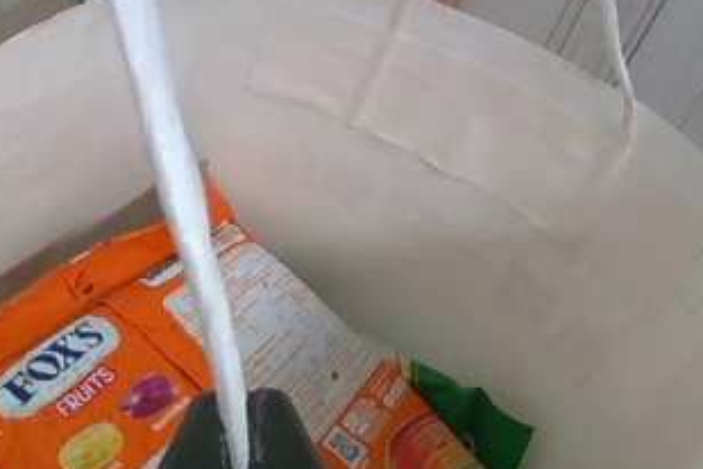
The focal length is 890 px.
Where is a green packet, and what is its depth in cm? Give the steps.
Position in the image: (466, 424)
Edges: (422, 363), (520, 460)
Apparent size = sqrt((520 - 422)**2 + (460 - 363)**2) = 138 px
Real size ~ 4.4 cm
Depth = focal length * real size / apparent size = 890 * 4.4 / 138 = 28.4 cm
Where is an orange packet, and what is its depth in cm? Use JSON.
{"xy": [125, 406], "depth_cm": 23.9}
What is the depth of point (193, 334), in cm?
26.6
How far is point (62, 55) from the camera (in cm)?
23.7
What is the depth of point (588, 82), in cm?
25.3
